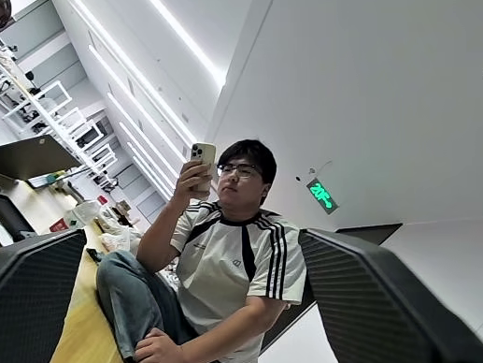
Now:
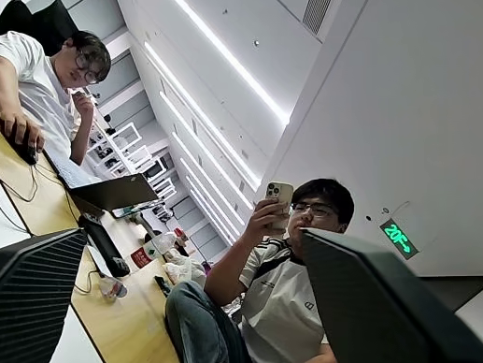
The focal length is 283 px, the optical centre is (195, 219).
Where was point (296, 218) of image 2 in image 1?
[224, 180]
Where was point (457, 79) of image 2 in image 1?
[375, 40]
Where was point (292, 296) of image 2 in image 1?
[221, 255]
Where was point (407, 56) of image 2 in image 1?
[332, 15]
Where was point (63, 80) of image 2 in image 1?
out of view
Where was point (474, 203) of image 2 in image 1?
[385, 160]
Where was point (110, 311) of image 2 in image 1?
hidden
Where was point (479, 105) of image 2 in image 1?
[393, 66]
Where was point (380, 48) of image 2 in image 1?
[307, 5]
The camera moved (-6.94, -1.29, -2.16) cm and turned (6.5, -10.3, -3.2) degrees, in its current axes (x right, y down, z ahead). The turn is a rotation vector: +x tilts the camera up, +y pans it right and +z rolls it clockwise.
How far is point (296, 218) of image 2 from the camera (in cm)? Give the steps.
Match in image 1: (224, 180)
Lens distortion: small
Without the rotation = (224, 180) rotated by (-6.5, 10.3, 3.2) degrees = (278, 215)
Shift in x = 278 - 296 = -18 px
Pixels from centre = 278 - 195 = 83 px
Depth = (focal length * move right - pixels from centre * move ahead) / shift = (283 * (-6.94) - 83 * (-2.16)) / (-18) = (-1964.02 - (-179.28)) / (-18) = -1784.74 / (-18) = 99.2 cm
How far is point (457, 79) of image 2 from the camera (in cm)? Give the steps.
Match in image 1: (375, 40)
Lens distortion: small
Without the rotation = (375, 40) rotated by (-6.5, 10.3, 3.2) degrees = (451, 73)
Shift in x = 451 - 457 = -6 px, too small to triangulate
Depth ≈ 148.9 cm
